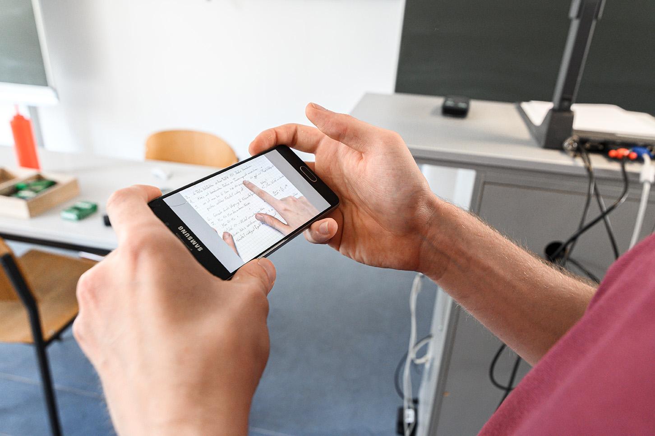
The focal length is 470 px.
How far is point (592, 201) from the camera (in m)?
0.523
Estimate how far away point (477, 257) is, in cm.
44.9
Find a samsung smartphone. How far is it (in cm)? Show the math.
Pixel: (237, 207)
Edge pixels: (173, 232), (321, 181)
Apparent size = √((321 - 173)² + (232 - 181)²) = 157 px
Physical size ≈ 13.5 cm
Depth = focal length × physical size / apparent size = 470 × 13.5 / 157 = 40.4 cm
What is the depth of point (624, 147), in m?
0.513
